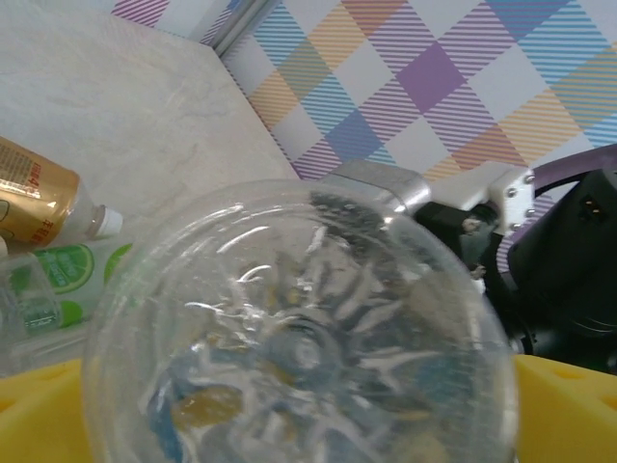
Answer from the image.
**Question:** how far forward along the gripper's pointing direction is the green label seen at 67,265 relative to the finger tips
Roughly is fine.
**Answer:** 6in

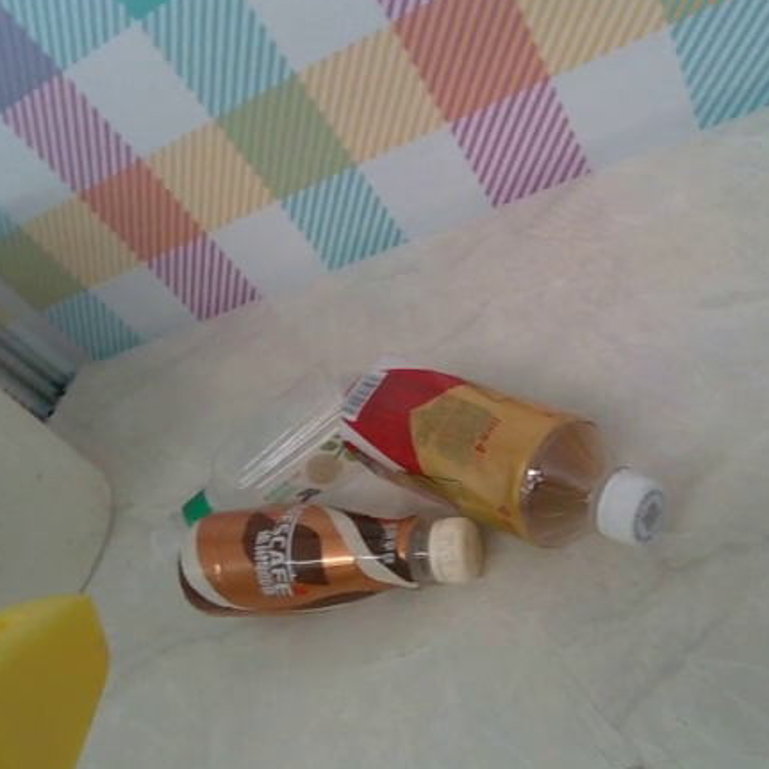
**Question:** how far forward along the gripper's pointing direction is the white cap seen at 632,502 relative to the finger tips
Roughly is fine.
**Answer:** 7in

